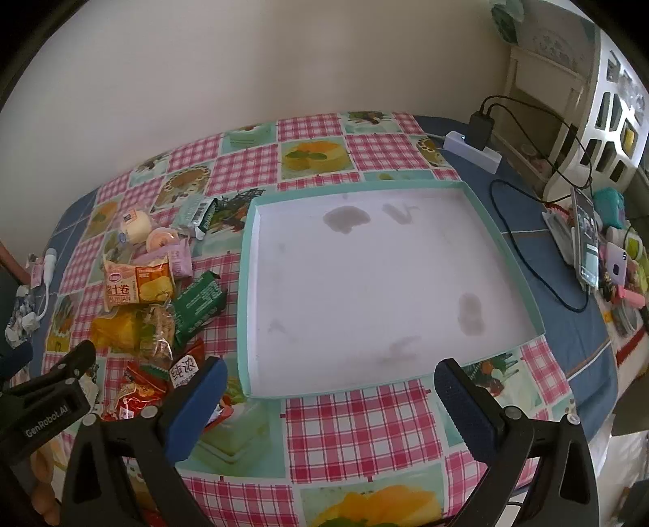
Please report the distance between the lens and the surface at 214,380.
8.7 centimeters
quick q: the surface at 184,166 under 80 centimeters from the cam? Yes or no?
Yes
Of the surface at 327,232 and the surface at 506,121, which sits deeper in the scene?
The surface at 506,121
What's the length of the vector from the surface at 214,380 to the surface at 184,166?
48.8 centimeters
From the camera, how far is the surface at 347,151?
38.5 centimeters
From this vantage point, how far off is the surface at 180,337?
21.4 centimeters
